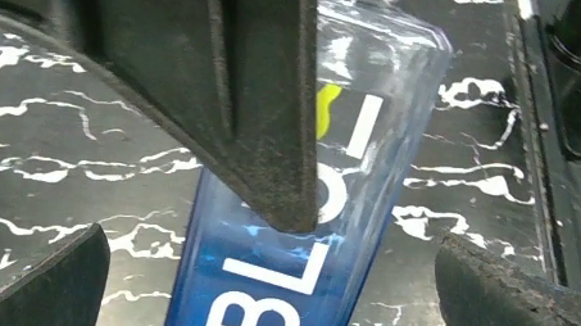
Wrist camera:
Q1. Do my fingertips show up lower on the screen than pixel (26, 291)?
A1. no

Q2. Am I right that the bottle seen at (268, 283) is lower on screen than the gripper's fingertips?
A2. yes

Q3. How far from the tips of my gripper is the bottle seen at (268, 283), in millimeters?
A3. 25 mm

